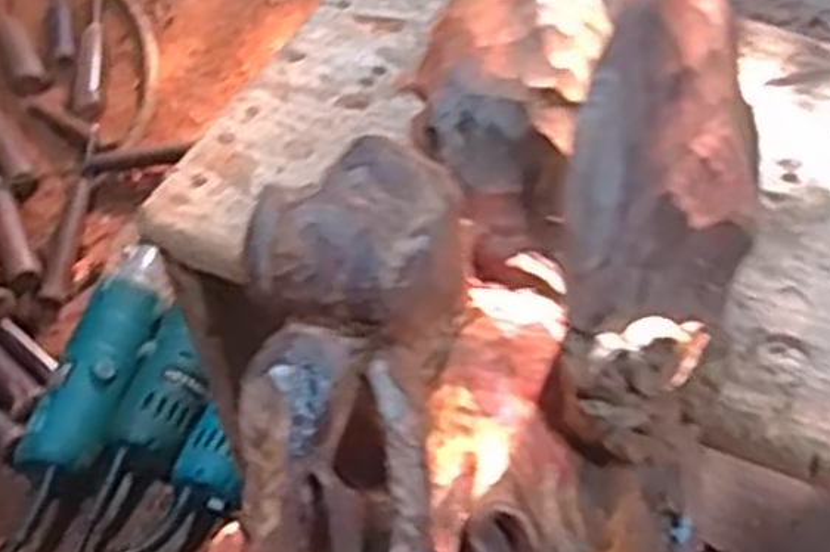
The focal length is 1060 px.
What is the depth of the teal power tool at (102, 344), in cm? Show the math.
Opposite edges: (153, 247), (43, 468)
Real size across the line of sight ~ 16.8 cm
Size in the image = sqrt((153 - 43)**2 + (468 - 247)**2) = 247 px
Depth = focal length * real size / size in the image = 1060 * 16.8 / 247 = 72.1 cm
